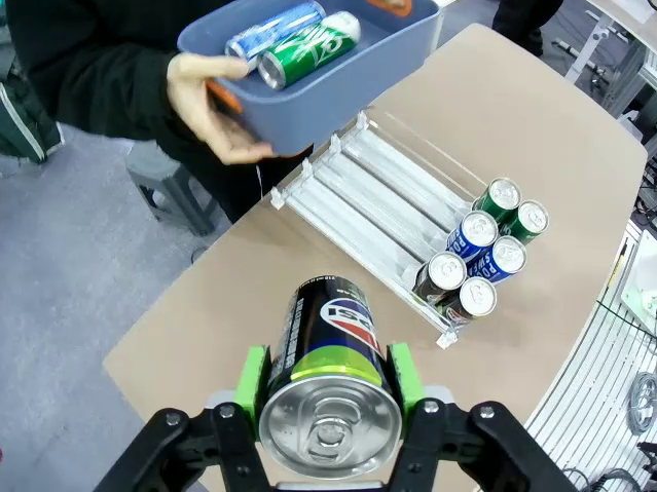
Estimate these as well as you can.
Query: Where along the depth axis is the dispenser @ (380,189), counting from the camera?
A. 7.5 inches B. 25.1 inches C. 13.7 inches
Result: B
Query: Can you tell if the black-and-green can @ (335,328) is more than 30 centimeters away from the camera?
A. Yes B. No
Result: B
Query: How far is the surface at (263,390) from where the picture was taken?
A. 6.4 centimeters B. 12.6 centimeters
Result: B
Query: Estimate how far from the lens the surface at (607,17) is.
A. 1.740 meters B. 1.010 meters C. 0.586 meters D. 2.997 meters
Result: B
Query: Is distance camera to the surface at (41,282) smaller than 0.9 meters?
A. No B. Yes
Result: A
